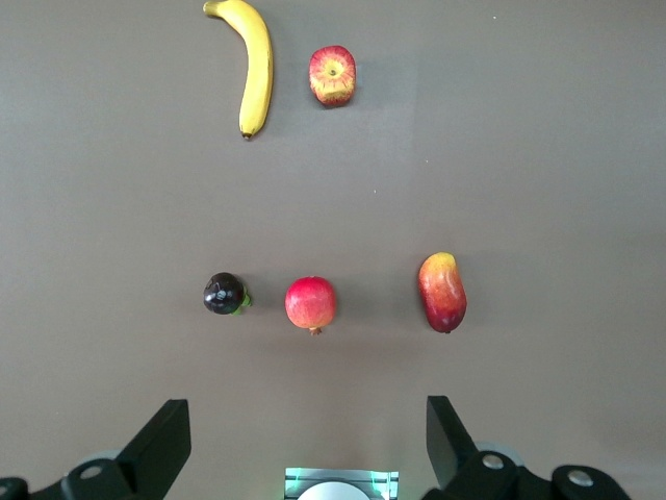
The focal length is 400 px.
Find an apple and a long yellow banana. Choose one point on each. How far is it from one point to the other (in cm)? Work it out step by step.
Apple: pixel (331, 63), depth ≈ 52.9 cm
Long yellow banana: pixel (241, 16), depth ≈ 54.5 cm
Gap across the image ≈ 14.2 cm
Depth gap = 54.5 - 52.9 = 1.6 cm
Distance = √(gap across the image² + depth gap²) = √(14.2² + 1.6²) = 14.3 cm
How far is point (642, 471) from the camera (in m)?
0.685
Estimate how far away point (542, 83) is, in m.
0.583
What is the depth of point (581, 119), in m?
0.591
